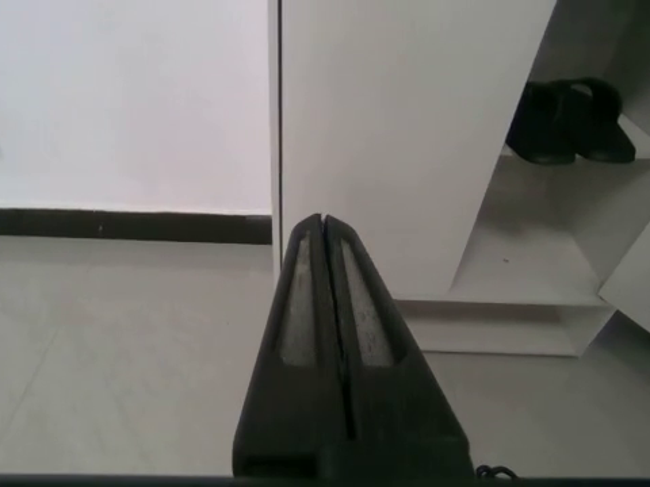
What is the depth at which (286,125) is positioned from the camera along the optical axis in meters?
0.513

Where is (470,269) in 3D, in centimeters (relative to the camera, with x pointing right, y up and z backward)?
(23.9, -4.5, -76.3)

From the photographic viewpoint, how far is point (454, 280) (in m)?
0.740

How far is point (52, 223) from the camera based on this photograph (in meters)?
0.924

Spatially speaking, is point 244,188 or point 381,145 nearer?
point 381,145

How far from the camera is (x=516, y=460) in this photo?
69.2 centimetres

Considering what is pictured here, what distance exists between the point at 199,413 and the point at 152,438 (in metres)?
0.080

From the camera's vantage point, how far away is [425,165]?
0.558 metres

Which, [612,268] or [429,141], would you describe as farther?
[612,268]

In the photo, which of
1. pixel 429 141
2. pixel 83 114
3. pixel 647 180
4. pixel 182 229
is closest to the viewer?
pixel 429 141

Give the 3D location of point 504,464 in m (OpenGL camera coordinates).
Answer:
(0.271, -0.339, -0.692)

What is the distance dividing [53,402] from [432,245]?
0.649 meters

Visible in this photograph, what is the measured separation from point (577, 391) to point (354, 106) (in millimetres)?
644

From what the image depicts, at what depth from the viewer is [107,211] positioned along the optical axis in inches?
36.11

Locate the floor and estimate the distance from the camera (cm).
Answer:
[99, 353], 74.9 cm

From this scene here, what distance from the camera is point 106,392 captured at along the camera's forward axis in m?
0.698

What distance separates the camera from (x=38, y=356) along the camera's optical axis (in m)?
0.735

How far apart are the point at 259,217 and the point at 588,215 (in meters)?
0.613
